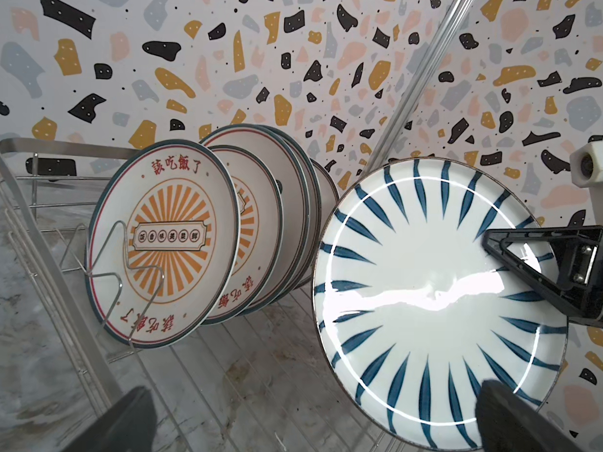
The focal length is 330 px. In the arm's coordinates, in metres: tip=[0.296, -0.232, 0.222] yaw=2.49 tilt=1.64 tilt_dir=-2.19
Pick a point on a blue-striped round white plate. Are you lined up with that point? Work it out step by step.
Blue-striped round white plate: pixel (429, 321)
Spot straight below the gripper: below the picture
Error right in the picture ≈ 0.129 m
Error up in the picture ≈ 0.154 m
Picture right, in the arm's axes = (cos(yaw), sin(yaw)) = (cos(2.49), sin(2.49)) = (-0.795, 0.606)
Picture up, in the arm's axes = (-sin(yaw), cos(yaw)) = (-0.606, -0.795)
Move = error right * picture right + error up * picture up = 0.129 * (-0.795, 0.606) + 0.154 * (-0.606, -0.795) = (-0.196, -0.044) m
New position = tip + move = (0.296, -0.232) + (-0.196, -0.044) = (0.100, -0.276) m
Length of the move = sqrt((-0.196)^2 + (-0.044)^2) = 0.201 m
Lined up (within 0.02 m)? 0.201 >= 0.02, so no
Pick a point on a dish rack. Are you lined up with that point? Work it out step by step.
Dish rack: pixel (263, 427)
Spot straight below the gripper: below the picture
Error right in the picture ≈ 0.048 m
Error up in the picture ≈ 0.152 m
Picture right, in the arm's axes = (cos(yaw), sin(yaw)) = (cos(2.49), sin(2.49)) = (-0.795, 0.606)
Picture up, in the arm's axes = (-sin(yaw), cos(yaw)) = (-0.606, -0.795)
Move = error right * picture right + error up * picture up = 0.048 * (-0.795, 0.606) + 0.152 * (-0.606, -0.795) = (-0.130, -0.092) m
New position = tip + move = (0.296, -0.232) + (-0.130, -0.092) = (0.166, -0.324) m
Length of the move = sqrt((-0.130)^2 + (-0.092)^2) = 0.159 m
Lined up (within 0.02 m)? 0.159 >= 0.02, so no
